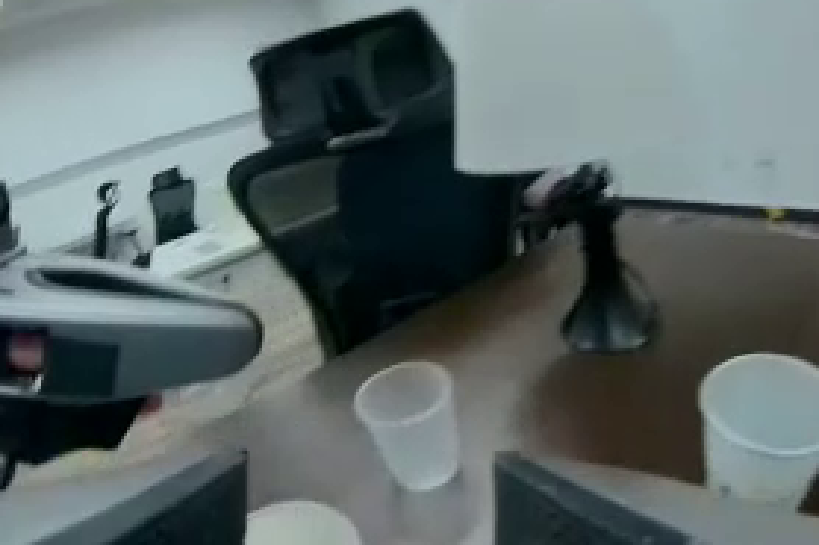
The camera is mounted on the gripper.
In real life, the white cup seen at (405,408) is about 0.093 metres long.
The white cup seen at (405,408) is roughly 0.058 metres across.
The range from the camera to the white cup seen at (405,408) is 0.337 metres.
